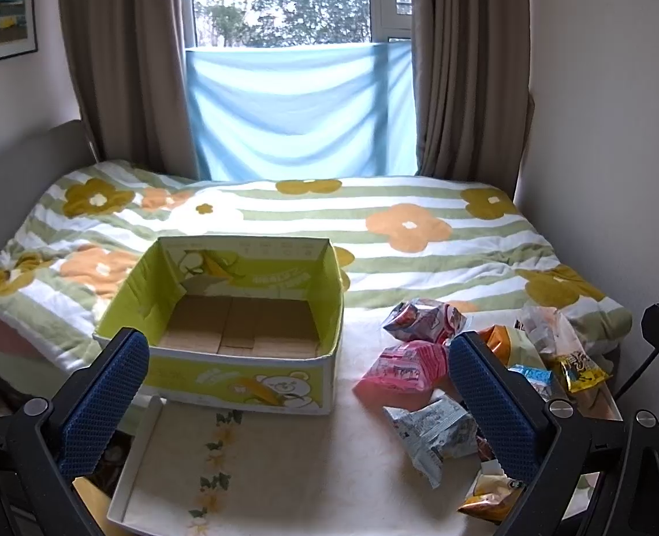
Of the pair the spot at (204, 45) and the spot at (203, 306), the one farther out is the spot at (204, 45).
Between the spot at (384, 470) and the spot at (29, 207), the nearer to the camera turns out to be the spot at (384, 470).
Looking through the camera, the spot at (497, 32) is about 1.22 meters away.
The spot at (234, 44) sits 1.45 meters from the camera.
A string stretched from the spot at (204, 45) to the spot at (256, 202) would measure 0.93 meters.
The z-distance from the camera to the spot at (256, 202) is 1.30 meters.
